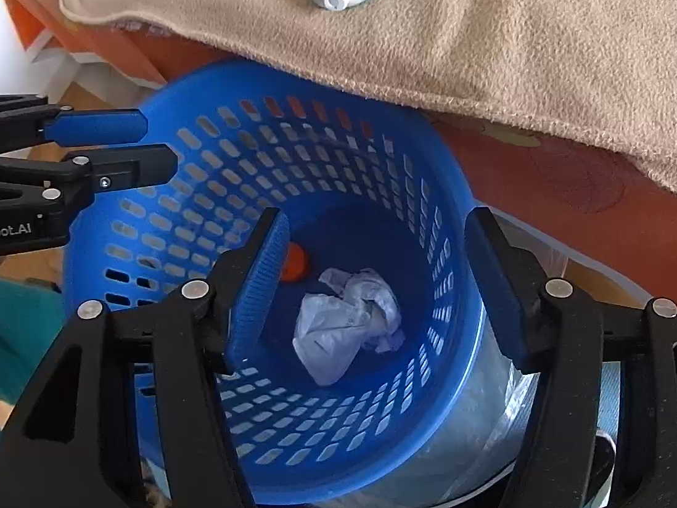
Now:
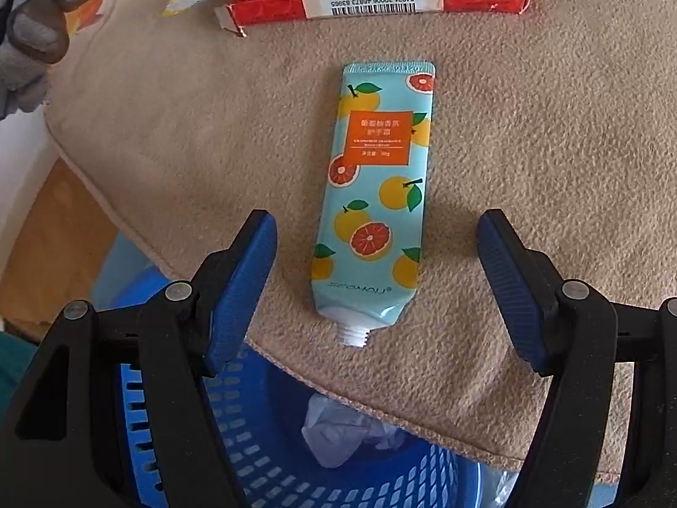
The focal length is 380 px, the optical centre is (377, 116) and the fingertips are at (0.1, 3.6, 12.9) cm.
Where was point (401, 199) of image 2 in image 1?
out of view
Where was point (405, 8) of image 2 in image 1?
out of view
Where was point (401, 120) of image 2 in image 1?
out of view
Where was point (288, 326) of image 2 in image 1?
[282, 23]
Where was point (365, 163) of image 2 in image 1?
out of view
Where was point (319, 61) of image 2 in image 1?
out of view
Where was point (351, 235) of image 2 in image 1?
out of view
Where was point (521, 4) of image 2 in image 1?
out of view
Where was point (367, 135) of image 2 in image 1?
out of view
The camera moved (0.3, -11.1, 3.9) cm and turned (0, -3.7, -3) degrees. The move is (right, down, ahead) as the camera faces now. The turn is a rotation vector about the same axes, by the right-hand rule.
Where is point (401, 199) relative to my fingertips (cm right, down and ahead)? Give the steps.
Same point in image 1: out of view, so can't triangulate
Depth ≈ 11.9 cm
Right of the camera = (x - centre x) * depth / focal length = (401 - 377) * 11.9 / 380 = 0.8 cm
Down from the camera = (y - centre y) * depth / focal length = (199 - 116) * 11.9 / 380 = 2.6 cm
Offset = (right, down, depth) - fingertips = (0.8, 2.6, 11.9) - (0.1, 3.6, 12.9) = (0.7, -1.0, -1.0) cm
Would closing now pinch that exact spot? maybe
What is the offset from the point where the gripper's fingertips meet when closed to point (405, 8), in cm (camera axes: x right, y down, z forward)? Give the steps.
Same point in image 1: out of view, so can't triangulate
Depth ≈ 15.4 cm
Right of the camera = (x - centre x) * depth / focal length = (405 - 377) * 15.4 / 380 = 1.1 cm
Down from the camera = (y - centre y) * depth / focal length = (8 - 116) * 15.4 / 380 = -4.4 cm
Offset = (right, down, depth) - fingertips = (1.1, -4.4, 15.4) - (0.1, 3.6, 12.9) = (1.0, -8.0, 2.5) cm
Would closing now pinch that exact spot? no
